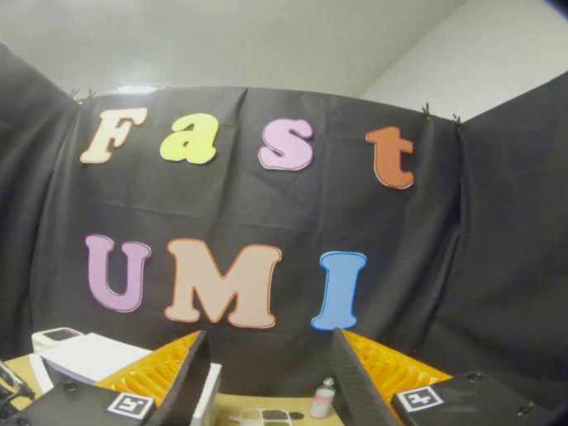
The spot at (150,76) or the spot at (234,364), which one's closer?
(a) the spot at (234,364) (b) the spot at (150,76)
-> (a)
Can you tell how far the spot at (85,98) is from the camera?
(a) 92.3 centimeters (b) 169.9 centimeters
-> (a)
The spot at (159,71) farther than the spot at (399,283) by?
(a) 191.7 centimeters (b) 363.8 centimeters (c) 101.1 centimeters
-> (c)
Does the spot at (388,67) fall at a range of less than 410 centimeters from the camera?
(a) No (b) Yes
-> (b)
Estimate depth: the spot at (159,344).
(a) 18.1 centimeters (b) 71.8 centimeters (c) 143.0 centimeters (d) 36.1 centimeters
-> (b)
